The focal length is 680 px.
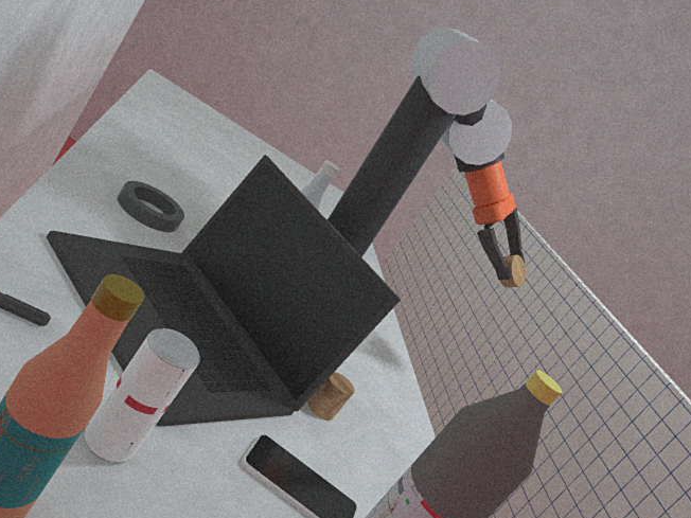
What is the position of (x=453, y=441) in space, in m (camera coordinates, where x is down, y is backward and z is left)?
(0.170, -0.627, -0.101)

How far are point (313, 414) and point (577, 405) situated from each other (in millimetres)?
495

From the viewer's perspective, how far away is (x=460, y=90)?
3.123 feet

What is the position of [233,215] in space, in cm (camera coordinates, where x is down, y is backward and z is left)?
(-6.7, -105.1, 17.2)

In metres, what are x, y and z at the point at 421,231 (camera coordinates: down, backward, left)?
(-0.087, -2.127, -0.239)

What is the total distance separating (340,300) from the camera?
916 millimetres

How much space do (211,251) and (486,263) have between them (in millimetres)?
834

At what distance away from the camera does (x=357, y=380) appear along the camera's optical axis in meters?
1.119

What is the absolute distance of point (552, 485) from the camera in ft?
3.641

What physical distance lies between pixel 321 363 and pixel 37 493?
43.7cm

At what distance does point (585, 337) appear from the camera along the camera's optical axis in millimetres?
1226

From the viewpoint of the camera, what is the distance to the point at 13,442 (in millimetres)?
482

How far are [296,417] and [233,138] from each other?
1127mm

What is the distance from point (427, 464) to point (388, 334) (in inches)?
28.97

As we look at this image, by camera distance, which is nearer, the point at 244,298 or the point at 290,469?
the point at 290,469

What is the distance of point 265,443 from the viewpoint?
0.815m

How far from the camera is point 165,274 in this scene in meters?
0.995

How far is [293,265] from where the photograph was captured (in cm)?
97.1

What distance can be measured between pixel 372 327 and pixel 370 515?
0.865 feet
